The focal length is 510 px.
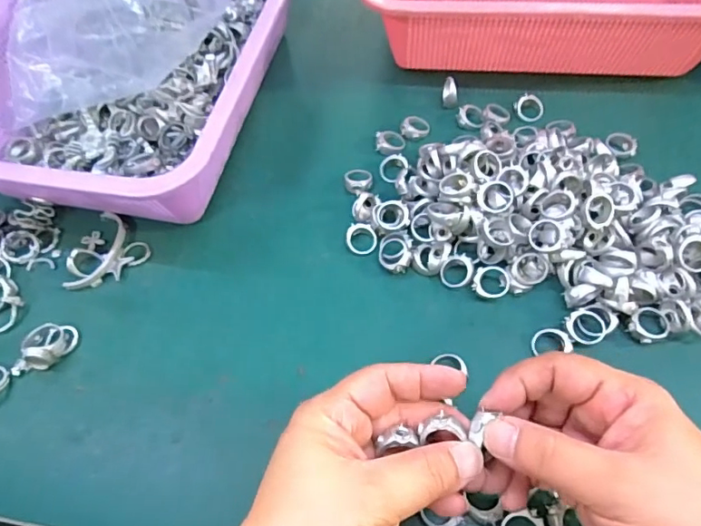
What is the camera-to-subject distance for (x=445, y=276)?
34.5 cm

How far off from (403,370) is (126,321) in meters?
0.197

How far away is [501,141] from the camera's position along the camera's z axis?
1.240ft

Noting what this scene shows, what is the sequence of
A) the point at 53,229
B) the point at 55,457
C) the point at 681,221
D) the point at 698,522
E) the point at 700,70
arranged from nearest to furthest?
the point at 698,522 < the point at 55,457 < the point at 681,221 < the point at 53,229 < the point at 700,70

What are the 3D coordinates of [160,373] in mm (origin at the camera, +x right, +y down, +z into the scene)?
(-117, 68, 315)

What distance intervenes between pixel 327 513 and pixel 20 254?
0.305 meters

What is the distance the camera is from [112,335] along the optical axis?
33.2 centimetres

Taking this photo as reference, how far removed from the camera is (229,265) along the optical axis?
356 millimetres

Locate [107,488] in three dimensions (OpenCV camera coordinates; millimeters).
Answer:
(-137, 127, 288)

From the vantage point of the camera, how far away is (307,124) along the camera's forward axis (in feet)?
1.378

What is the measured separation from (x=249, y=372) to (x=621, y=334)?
23.1cm

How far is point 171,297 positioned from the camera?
1.122 ft

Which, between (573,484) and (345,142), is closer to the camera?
(573,484)

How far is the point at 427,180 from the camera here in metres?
0.368

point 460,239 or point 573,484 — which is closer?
point 573,484

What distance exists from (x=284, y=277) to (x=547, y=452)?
7.97 inches

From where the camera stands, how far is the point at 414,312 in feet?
1.088

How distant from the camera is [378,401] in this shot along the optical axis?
0.232 meters

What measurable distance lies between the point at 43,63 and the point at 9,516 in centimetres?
32.4

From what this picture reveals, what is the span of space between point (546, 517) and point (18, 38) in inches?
19.06

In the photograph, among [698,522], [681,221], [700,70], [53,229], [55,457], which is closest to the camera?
[698,522]

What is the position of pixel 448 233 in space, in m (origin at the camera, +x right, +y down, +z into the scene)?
(0.065, -0.020, 0.340)

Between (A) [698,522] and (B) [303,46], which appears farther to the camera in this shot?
(B) [303,46]
